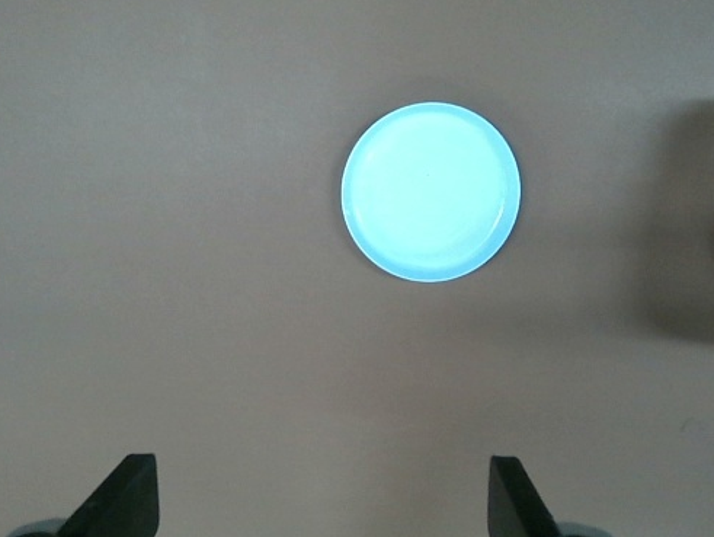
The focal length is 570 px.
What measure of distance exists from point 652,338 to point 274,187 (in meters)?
0.450

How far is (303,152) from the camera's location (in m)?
0.610

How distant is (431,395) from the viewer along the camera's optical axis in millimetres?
649

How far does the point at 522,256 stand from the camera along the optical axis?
614 millimetres

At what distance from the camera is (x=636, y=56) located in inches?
22.45

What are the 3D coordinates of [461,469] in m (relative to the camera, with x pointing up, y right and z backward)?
(-0.238, 0.124, -0.664)

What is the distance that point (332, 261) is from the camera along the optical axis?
0.629 meters

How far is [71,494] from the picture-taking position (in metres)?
0.704

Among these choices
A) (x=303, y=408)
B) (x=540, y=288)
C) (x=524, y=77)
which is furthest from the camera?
(x=303, y=408)

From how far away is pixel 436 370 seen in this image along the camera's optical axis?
2.113 feet

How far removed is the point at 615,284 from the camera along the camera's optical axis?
613 mm

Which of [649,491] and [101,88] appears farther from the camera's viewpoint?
[649,491]

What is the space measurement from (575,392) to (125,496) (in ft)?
1.961

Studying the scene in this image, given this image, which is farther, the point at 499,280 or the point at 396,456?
the point at 396,456

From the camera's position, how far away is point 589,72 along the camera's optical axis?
0.576m

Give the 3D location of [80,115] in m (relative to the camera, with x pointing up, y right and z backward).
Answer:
(0.168, -0.304, -0.618)

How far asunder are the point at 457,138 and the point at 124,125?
1.185 ft

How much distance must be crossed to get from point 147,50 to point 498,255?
0.436 m

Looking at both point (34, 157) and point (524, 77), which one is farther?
point (34, 157)

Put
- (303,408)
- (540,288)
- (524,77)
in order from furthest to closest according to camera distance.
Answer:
(303,408)
(540,288)
(524,77)

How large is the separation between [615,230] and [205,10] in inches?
19.39

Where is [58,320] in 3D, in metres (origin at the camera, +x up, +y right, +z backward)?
(-0.062, -0.353, -0.663)
